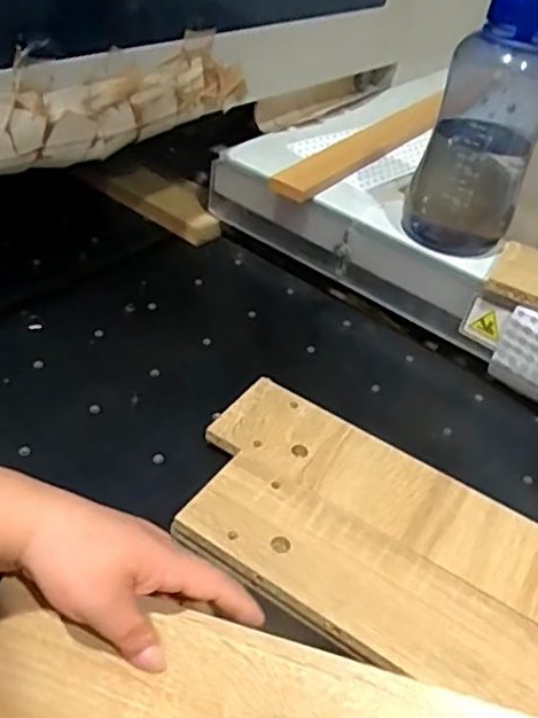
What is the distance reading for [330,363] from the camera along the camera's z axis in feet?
2.247

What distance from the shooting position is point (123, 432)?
1.882ft

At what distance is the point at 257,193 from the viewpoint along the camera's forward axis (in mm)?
767

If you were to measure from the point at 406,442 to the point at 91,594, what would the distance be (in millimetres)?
369

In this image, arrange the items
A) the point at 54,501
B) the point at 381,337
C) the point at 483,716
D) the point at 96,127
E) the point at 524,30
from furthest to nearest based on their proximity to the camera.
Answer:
1. the point at 381,337
2. the point at 96,127
3. the point at 524,30
4. the point at 54,501
5. the point at 483,716

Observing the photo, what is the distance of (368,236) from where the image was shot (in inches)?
28.09

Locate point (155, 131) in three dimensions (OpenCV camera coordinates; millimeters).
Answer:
(-117, -233, 680)

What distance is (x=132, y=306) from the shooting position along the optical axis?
2.343ft

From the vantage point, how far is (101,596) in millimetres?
326

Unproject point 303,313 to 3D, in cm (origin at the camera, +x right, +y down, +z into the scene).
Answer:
(3.8, -5.0, 74.1)

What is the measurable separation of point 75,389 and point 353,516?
280mm

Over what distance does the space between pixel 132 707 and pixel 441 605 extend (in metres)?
0.230

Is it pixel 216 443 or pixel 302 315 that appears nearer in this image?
pixel 216 443

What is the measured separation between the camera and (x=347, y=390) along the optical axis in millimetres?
660

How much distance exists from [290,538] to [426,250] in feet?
1.131

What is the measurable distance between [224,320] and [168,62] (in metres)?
0.260

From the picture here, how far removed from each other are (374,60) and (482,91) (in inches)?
14.99

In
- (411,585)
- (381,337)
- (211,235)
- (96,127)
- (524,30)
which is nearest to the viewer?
(411,585)

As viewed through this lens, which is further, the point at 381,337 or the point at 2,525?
the point at 381,337

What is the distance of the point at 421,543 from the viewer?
503 mm

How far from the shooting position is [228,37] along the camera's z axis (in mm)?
684

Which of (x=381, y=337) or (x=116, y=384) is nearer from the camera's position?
(x=116, y=384)

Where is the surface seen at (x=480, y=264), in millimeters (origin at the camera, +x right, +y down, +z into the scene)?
(210, -94, 674)
